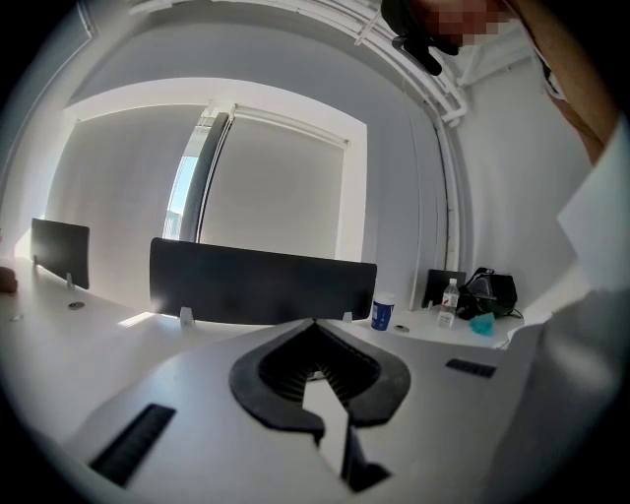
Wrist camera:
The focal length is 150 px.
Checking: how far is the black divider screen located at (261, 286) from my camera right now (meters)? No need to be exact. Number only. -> 0.43
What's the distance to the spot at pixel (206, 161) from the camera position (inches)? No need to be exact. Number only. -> 23
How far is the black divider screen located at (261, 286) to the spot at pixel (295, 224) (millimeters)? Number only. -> 402
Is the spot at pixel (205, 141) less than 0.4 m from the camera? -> no
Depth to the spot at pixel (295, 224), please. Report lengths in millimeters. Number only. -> 747
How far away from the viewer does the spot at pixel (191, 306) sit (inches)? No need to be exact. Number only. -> 14
